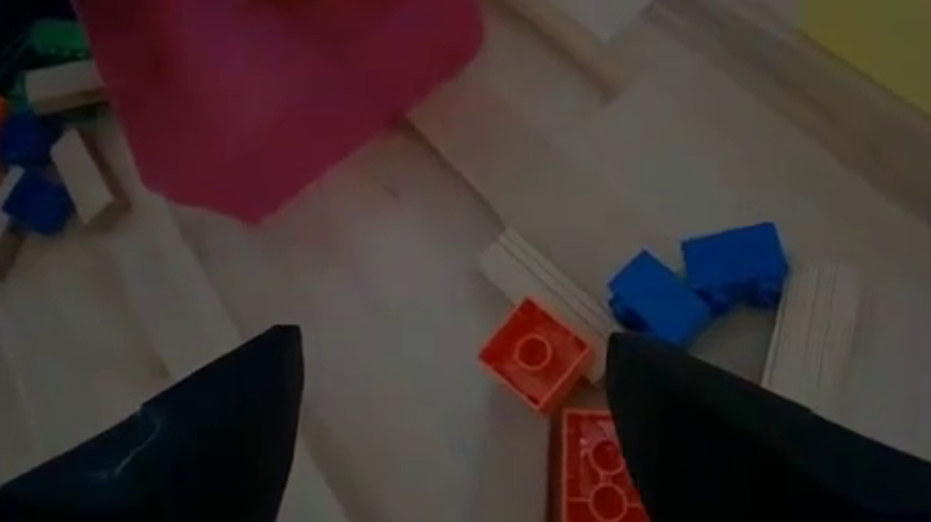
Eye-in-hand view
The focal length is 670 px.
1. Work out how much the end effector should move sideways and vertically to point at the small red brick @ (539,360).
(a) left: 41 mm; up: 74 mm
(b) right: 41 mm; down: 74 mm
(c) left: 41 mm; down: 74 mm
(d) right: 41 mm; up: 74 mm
b
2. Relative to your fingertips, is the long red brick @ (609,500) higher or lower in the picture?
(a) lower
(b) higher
a
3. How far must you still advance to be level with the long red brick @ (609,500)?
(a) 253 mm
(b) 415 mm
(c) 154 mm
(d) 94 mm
d
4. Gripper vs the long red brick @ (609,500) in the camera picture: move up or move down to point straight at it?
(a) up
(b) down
b
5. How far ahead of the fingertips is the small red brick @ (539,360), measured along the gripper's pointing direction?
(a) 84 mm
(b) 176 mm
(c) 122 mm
c
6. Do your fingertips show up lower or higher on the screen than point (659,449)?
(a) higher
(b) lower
a
